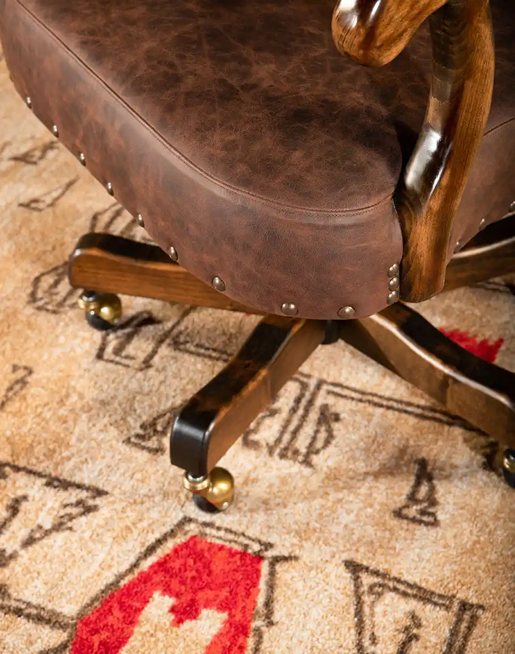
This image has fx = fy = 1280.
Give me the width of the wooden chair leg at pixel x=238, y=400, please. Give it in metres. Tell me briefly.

About 0.06 m.

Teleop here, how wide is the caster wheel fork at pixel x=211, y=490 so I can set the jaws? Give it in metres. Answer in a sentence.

It measures about 0.05 m.

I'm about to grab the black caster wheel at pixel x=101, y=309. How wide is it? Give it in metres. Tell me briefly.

0.05 m wide.

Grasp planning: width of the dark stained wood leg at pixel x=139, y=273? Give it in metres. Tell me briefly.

Somewhere near 0.06 m.

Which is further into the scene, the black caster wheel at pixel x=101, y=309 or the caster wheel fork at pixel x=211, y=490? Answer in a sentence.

It would be the black caster wheel.

